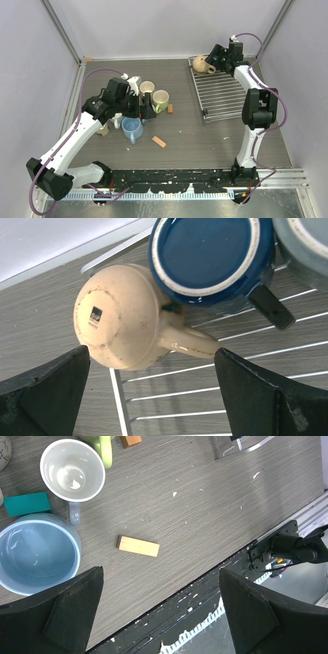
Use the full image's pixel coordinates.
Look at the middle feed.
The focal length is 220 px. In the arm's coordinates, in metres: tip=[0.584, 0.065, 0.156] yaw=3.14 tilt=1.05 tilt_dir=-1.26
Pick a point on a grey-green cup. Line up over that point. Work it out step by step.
Grey-green cup: pixel (325, 244)
Where the gripper would land: (168, 350)
Gap right in the picture ≈ 0.102 m
Gap up in the picture ≈ 0.055 m
Picture right, in the arm's axes = (cos(yaw), sin(yaw)) = (cos(3.14), sin(3.14)) = (-1.000, 0.002)
Picture up, in the arm's axes = (-sin(yaw), cos(yaw)) = (-0.002, -1.000)
Move = gap right · picture right + gap up · picture up = 0.102 · (-1.000, 0.002) + 0.055 · (-0.002, -1.000) = (-0.102, -0.055) m
New position = tip + move = (0.584, 0.065) + (-0.102, -0.055) = (0.482, 0.010) m
Distance to move = √((-0.102)² + (-0.055)²) = 0.116 m
Lined up before moving (within 0.02 m)? 0.116 ≥ 0.02, so no
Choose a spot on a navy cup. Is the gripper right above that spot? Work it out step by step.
Navy cup: pixel (211, 249)
Where the gripper would land: (168, 350)
Gap right in the picture ≈ 0.044 m
Gap up in the picture ≈ 0.064 m
Picture right, in the arm's axes = (cos(yaw), sin(yaw)) = (cos(3.14), sin(3.14)) = (-1.000, 0.002)
Picture up, in the arm's axes = (-sin(yaw), cos(yaw)) = (-0.002, -1.000)
Move = gap right · picture right + gap up · picture up = 0.044 · (-1.000, 0.002) + 0.064 · (-0.002, -1.000) = (-0.044, -0.064) m
New position = tip + move = (0.584, 0.065) + (-0.044, -0.064) = (0.540, 0.001) m
Distance to move = √((-0.044)² + (-0.064)²) = 0.078 m
Lined up (within 0.02 m)? 0.078 ≥ 0.02, so no
